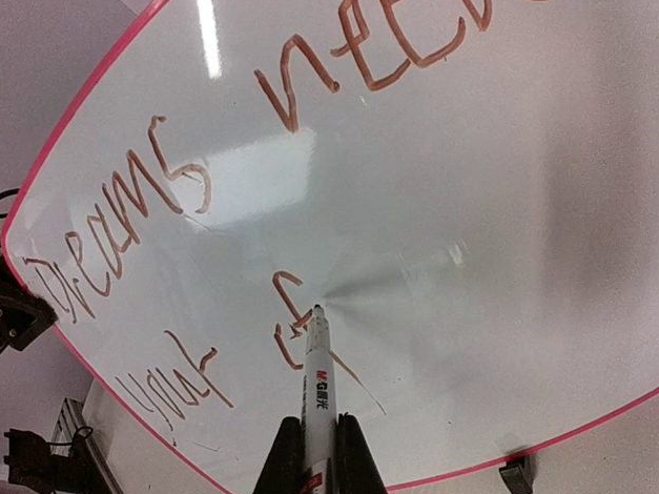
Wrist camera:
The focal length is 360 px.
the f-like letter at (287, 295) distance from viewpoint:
15.6 cm
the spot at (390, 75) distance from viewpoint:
11.1 cm
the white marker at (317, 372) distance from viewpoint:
10.7 cm
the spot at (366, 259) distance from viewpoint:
14.2 cm
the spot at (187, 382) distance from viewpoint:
19.8 cm
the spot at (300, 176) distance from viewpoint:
13.2 cm
